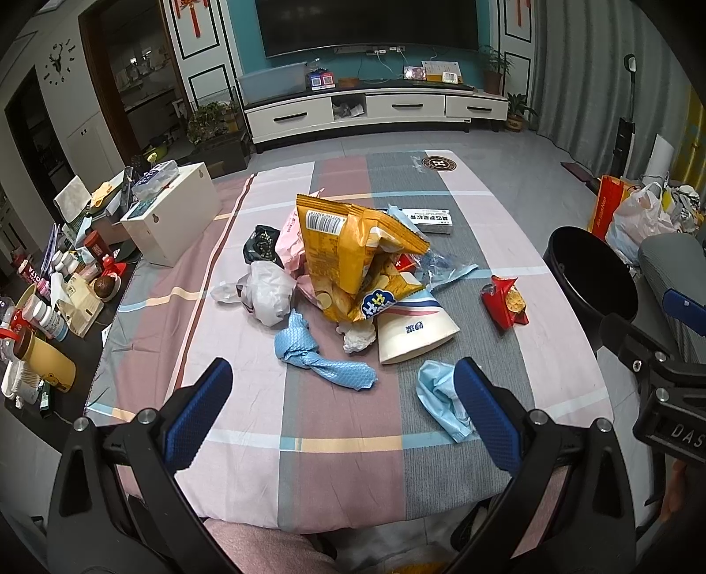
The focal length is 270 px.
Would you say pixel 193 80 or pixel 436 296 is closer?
pixel 436 296

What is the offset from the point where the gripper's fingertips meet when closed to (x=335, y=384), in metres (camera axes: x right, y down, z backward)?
(-0.007, 0.074, -0.155)

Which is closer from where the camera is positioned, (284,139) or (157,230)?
(157,230)

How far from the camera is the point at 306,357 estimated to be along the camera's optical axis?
0.29 meters

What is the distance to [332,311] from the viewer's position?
293mm

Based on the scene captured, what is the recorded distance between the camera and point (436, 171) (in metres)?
0.56

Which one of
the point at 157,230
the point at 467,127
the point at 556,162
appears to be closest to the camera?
the point at 157,230

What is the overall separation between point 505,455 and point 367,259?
0.19 m

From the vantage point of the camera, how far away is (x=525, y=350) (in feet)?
0.90

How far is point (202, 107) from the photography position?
1.72m

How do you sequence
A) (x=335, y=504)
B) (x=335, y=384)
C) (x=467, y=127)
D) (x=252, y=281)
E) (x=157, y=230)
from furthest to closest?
(x=467, y=127), (x=157, y=230), (x=252, y=281), (x=335, y=384), (x=335, y=504)

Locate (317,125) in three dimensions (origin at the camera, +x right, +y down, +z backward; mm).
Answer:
(-182, -1218, -1827)

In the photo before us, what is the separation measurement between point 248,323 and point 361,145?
5.958ft

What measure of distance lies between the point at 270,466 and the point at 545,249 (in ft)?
4.31

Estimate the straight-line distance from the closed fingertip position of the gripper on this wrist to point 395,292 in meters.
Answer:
0.14

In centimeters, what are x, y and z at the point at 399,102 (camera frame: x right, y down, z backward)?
(45.1, -141.4, -173.8)

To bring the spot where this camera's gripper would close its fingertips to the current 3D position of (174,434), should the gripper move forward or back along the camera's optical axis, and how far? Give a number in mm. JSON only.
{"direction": "back", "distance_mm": 70}

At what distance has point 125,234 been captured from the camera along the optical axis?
0.53 metres

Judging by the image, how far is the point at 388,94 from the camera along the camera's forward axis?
5.539 ft

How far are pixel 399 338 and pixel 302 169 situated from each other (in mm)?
505

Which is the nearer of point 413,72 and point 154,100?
point 413,72

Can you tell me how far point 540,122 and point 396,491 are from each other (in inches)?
129.55

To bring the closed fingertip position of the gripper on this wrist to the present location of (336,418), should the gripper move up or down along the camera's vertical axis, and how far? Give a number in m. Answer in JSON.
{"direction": "down", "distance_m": 0.105}

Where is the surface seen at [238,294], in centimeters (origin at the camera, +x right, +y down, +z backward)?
(-14.1, 1.4, -35.6)

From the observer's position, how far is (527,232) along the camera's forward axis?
1.07 metres

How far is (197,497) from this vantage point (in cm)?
20.1

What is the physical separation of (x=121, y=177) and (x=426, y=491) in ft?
2.98
